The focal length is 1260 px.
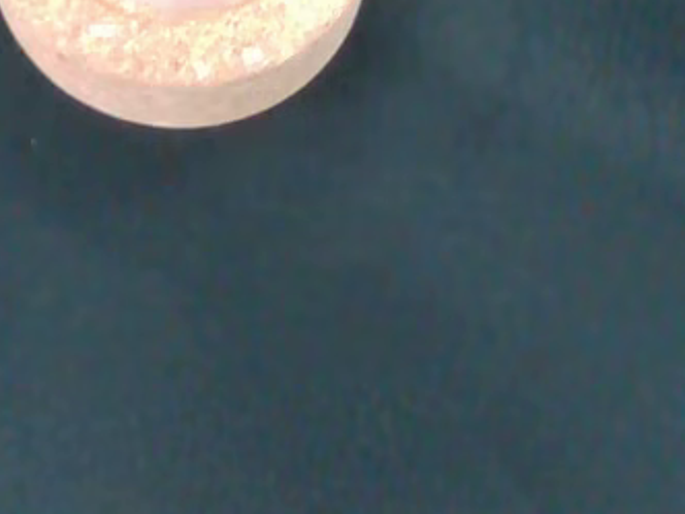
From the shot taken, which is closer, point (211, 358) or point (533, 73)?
point (211, 358)

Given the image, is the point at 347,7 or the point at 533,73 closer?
the point at 347,7

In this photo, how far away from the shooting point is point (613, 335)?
0.259m

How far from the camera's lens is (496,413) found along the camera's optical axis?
252 millimetres

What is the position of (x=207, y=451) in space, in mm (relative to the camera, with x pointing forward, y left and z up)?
(243, 26, -37)

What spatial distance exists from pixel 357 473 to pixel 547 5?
0.107 meters

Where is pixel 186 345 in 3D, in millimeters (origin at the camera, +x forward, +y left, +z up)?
(246, 31, -17)

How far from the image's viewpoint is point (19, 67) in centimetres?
25.2

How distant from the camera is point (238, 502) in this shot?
24.2 centimetres

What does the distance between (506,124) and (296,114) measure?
44 mm

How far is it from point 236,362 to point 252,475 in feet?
0.072

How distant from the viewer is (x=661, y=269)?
26.3 cm

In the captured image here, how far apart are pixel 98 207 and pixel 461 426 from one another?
0.276 feet

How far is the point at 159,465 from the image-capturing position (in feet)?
0.792

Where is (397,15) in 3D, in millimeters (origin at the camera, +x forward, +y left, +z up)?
(266, -12, 51)

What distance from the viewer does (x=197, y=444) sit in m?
0.243

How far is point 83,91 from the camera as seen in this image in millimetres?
246

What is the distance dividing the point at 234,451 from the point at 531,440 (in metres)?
0.059

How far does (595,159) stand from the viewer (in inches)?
10.46
